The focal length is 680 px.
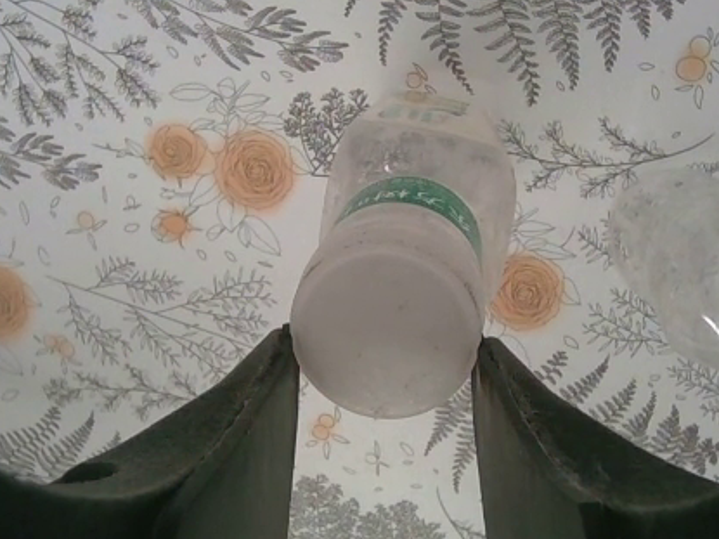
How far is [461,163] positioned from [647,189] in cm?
15.8

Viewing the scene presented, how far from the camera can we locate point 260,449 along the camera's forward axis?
9.3 centimetres

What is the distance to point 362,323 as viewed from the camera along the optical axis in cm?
13.6

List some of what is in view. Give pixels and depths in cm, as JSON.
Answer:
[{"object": "white bottle cap", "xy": [385, 323], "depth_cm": 13.5}, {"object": "green label", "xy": [421, 201], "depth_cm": 16.1}]

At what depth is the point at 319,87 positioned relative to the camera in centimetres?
32.8

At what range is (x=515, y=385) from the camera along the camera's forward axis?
10.8cm

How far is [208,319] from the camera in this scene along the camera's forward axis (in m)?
0.37

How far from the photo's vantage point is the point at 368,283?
0.440 ft

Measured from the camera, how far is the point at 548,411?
97 mm

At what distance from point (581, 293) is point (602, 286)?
11mm

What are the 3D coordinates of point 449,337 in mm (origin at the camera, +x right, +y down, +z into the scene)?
(18, 13, 135)

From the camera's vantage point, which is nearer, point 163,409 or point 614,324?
point 614,324

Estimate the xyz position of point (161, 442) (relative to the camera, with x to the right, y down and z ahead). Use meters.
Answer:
(-0.025, 0.022, 0.087)

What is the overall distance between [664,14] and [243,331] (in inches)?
10.16

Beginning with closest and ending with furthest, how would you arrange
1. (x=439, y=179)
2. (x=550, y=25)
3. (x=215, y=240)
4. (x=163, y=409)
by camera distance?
(x=439, y=179)
(x=550, y=25)
(x=215, y=240)
(x=163, y=409)

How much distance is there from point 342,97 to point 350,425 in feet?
0.57

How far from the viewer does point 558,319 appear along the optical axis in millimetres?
339

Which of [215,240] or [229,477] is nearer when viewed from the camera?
[229,477]
